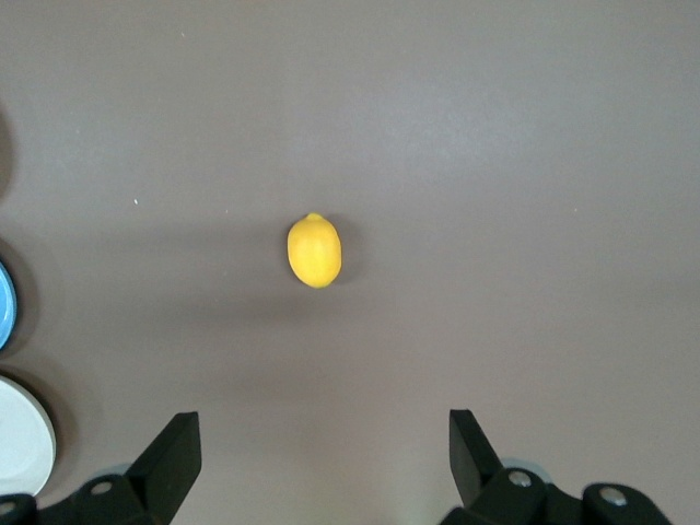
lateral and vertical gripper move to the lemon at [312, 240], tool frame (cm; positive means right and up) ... [-3.3, 4.9]
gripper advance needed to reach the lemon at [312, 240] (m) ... 0.335
